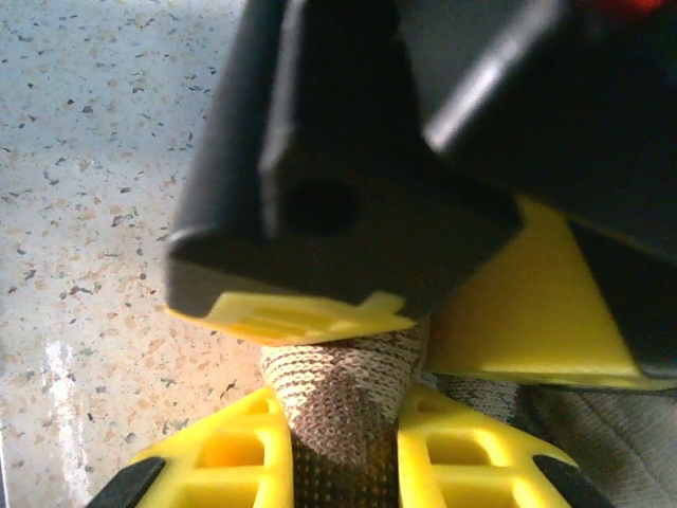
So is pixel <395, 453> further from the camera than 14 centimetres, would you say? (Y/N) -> N
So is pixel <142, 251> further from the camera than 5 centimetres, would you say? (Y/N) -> Y
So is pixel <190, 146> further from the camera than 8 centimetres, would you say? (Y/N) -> Y
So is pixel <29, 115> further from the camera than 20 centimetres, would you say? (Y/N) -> N
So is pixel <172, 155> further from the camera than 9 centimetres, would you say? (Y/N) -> Y
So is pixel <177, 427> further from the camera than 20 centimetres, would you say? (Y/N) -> N
